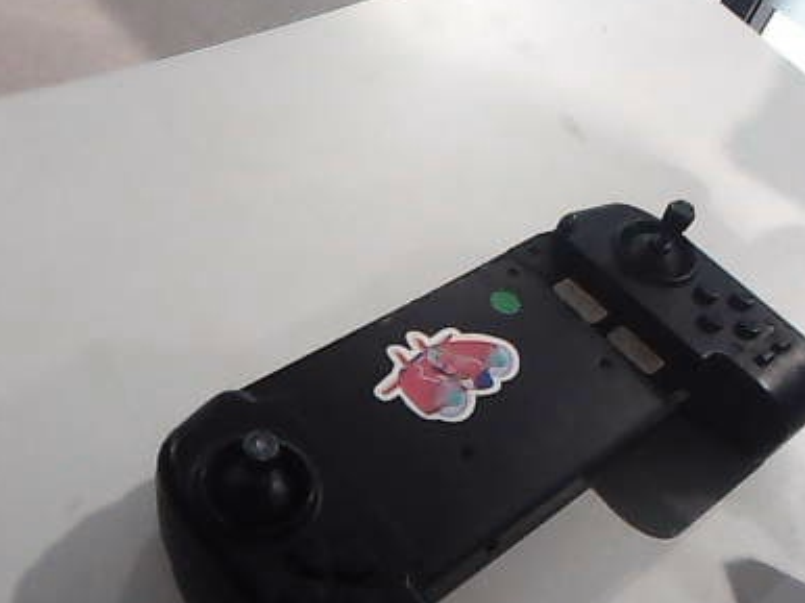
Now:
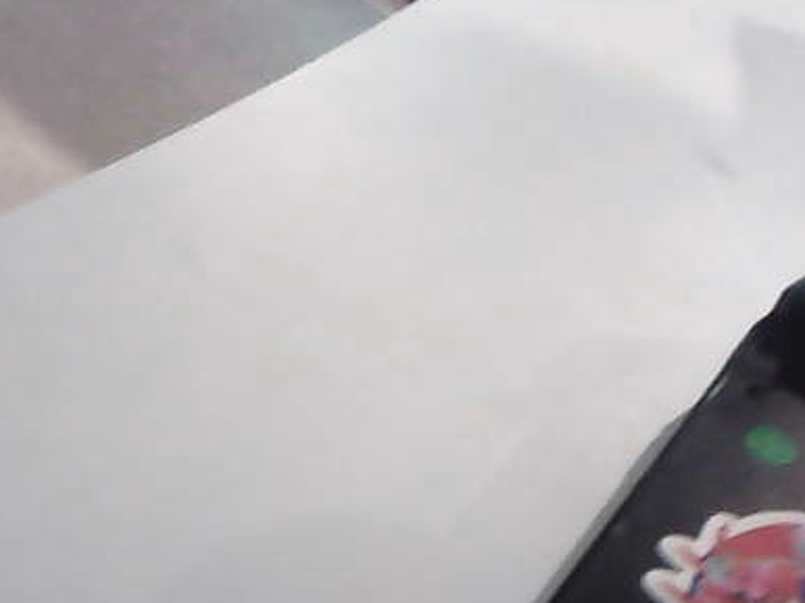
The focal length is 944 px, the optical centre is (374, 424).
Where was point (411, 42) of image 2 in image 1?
[391, 45]
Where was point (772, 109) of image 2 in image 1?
[656, 124]
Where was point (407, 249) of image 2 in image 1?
[337, 173]
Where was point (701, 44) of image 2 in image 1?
[620, 72]
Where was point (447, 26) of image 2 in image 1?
[422, 36]
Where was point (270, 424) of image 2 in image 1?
[212, 254]
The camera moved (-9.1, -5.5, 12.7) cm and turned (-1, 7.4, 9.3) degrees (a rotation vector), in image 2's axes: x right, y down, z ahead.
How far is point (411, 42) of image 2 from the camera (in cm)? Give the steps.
Same point in image 1: (391, 45)
Lens distortion: small
Without the rotation = (391, 45) rotated by (1, -7.4, -9.3) degrees = (205, 34)
Disparity in x = 205 - 411 = -206 px
Pixels from centre = 205 - 374 = -169 px
Depth = (focal length * move right - pixels from centre * move ahead) / disparity = (944 * (-9.1) - (-169) * 12.7) / (-206) = (-8590.4 - (-2146.3)) / (-206) = -6444.1 / (-206) = 31.3 cm
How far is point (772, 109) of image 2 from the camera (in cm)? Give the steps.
Same point in image 1: (656, 124)
Lens distortion: small
Without the rotation = (656, 124) rotated by (1, -7.4, -9.3) degrees = (477, 83)
Disparity in x = 477 - 772 = -295 px
Pixels from centre = 477 - 374 = 103 px
Depth = (focal length * move right - pixels from centre * move ahead) / disparity = (944 * (-9.1) - 103 * 12.7) / (-295) = (-8590.4 - 1308.1) / (-295) = -9898.5 / (-295) = 33.6 cm
